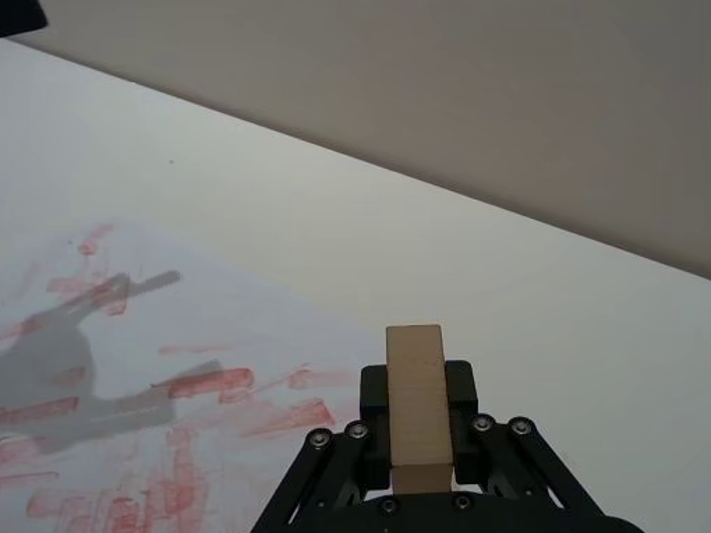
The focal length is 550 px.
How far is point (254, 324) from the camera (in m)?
0.316
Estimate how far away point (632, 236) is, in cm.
36.5
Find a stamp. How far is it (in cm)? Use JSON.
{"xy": [420, 409], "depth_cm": 15.4}
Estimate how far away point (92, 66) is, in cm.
61.3
